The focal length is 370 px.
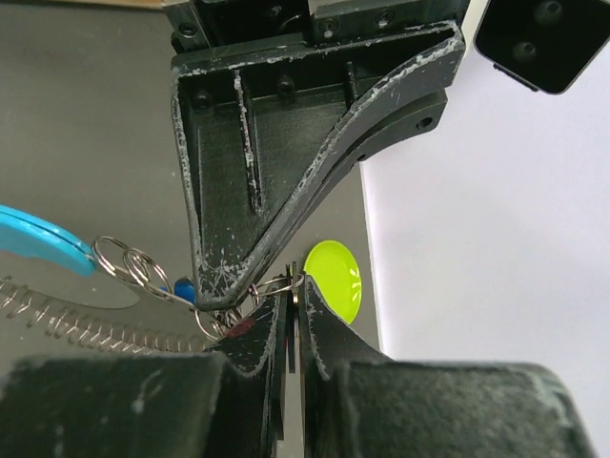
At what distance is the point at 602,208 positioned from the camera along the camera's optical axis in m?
0.53

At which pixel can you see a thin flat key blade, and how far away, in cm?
[293, 299], 11.9 cm

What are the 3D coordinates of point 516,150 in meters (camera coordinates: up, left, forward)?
(0.136, -0.350, 0.614)

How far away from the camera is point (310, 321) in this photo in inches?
3.90

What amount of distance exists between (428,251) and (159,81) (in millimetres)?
534

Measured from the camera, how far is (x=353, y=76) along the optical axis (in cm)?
12.5

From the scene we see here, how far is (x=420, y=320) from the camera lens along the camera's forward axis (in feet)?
2.33

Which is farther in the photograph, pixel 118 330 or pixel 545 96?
pixel 545 96

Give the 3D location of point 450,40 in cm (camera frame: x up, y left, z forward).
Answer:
(6.1, -4.6, 11.8)

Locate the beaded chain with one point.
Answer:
(87, 329)

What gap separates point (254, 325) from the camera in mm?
95

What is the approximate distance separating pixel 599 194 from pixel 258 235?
605 millimetres

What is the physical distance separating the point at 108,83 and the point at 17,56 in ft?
0.28

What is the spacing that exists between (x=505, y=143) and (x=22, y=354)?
71.4 cm

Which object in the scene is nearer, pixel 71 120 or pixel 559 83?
pixel 559 83

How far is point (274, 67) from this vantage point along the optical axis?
12.5cm

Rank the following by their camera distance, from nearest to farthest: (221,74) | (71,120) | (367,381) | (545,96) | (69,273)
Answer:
(367,381) < (221,74) < (69,273) < (71,120) < (545,96)

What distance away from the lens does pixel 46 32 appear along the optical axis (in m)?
0.40

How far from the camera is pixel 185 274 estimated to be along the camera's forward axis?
0.47 m
